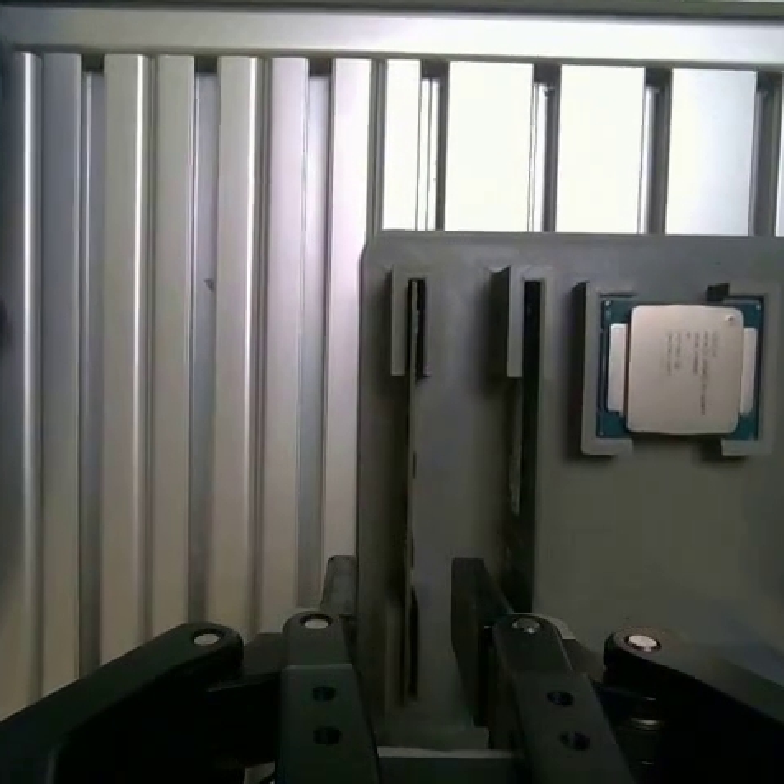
Q: Please report the distance between the lens and the square silver processor near (687, 346). Give it in metres. No need to be exact. Just the number.
A: 0.21
Q: Give me the width of the square silver processor near (687, 346), please. Give it in metres. No need to be exact. Just the number.
A: 0.04
